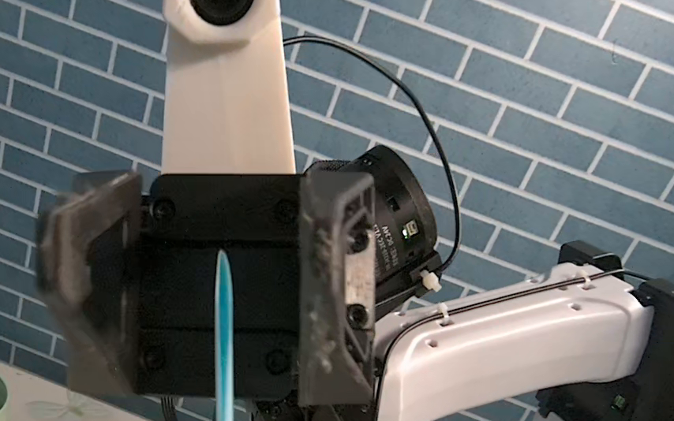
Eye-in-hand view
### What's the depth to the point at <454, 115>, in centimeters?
Roughly 68.3 cm

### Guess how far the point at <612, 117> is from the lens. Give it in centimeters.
Roughly 69.3 cm

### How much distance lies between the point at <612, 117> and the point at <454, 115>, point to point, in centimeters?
Roughly 17.0 cm

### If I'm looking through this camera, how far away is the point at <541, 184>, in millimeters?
Roughly 705 mm

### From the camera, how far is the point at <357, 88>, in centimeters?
Roughly 67.1 cm

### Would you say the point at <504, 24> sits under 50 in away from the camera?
Yes

